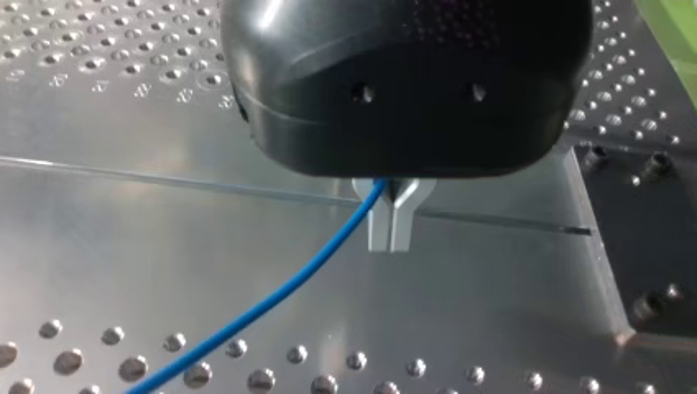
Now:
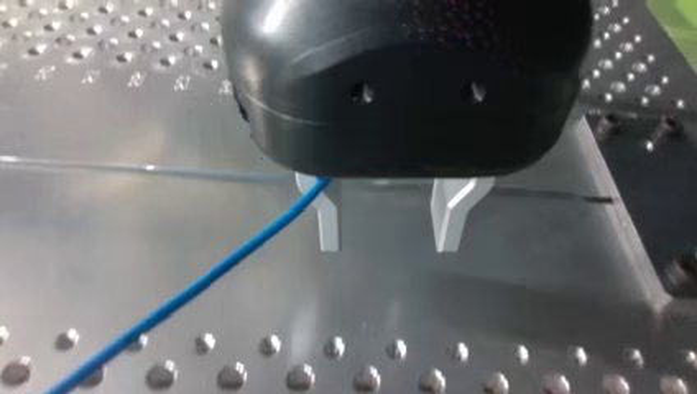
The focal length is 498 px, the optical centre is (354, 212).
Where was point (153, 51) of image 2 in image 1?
[161, 64]
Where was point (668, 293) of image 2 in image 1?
[632, 327]
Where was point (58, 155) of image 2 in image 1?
[61, 158]
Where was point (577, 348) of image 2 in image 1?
[535, 377]
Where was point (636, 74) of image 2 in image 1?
[635, 108]
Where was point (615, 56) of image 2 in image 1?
[615, 88]
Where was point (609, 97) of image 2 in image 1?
[603, 129]
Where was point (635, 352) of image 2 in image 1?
[592, 382]
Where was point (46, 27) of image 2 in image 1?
[64, 36]
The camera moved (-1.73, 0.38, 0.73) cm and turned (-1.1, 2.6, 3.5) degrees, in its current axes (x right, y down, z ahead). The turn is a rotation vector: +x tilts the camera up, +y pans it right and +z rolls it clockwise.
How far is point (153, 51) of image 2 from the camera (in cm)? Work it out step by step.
Match in image 1: (161, 64)
Lens distortion: small
Without the rotation = (161, 64) rotated by (1.1, -2.6, -3.5) degrees = (124, 64)
Shift in x = 124 - 153 = -29 px
Pixels from centre = 124 - 354 = -230 px
Depth = (focal length * move right - pixels from centre * move ahead) / shift = (498 * (-1.73) - (-230) * 0.73) / (-29) = (-861.54 - (-167.9)) / (-29) = -693.64 / (-29) = 23.9 cm
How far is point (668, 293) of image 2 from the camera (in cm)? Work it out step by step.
Match in image 1: (632, 327)
Lens distortion: small
Without the rotation = (632, 327) rotated by (1.1, -2.6, -3.5) degrees = (608, 298)
Shift in x = 608 - 668 = -60 px
Pixels from centre = 608 - 354 = 254 px
Depth = (focal length * move right - pixels from centre * move ahead) / shift = (498 * (-1.73) - 254 * 0.73) / (-60) = (-861.54 - 185.42) / (-60) = -1046.96 / (-60) = 17.4 cm
